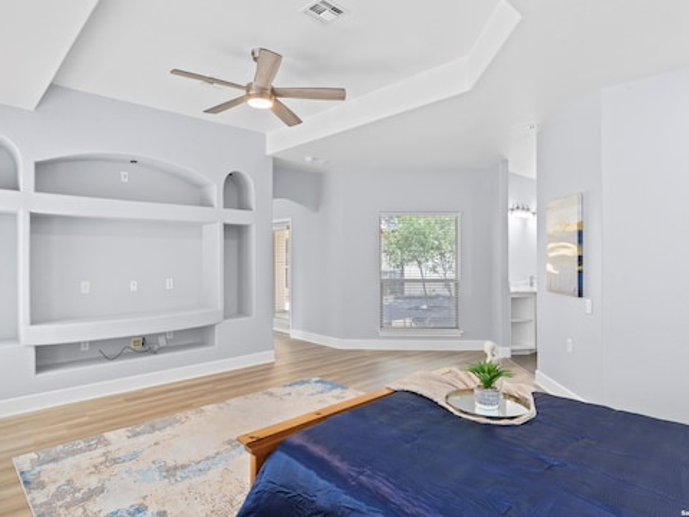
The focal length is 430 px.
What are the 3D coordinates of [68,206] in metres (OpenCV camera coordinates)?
(-2.60, -0.49, 3.90)

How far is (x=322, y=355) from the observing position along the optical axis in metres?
6.05

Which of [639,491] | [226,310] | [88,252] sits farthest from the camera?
[226,310]

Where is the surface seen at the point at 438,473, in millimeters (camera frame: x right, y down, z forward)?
(335, 773, 1557)

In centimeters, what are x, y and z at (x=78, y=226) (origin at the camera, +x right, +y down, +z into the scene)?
(-280, -34, 436)

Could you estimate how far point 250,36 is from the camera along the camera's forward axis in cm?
312

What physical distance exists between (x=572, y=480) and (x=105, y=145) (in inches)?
181

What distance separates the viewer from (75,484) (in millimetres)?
2491

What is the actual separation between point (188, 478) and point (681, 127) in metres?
4.18

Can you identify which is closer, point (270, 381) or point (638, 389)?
point (638, 389)

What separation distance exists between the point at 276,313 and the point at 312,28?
6052 mm

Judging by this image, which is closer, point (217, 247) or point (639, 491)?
point (639, 491)

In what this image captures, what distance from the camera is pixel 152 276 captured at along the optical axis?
4.90 meters

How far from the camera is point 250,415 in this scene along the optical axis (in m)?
3.66

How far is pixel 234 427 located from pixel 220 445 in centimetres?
35

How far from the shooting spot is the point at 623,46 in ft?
9.39

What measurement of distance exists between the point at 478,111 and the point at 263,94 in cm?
201

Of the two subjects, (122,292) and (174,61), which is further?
(122,292)

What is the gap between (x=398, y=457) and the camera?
166cm

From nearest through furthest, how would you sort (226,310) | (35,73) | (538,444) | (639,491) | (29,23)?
1. (639,491)
2. (538,444)
3. (29,23)
4. (35,73)
5. (226,310)

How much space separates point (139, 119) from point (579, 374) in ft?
16.2

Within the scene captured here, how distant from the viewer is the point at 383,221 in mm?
6671

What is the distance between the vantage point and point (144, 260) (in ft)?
15.8
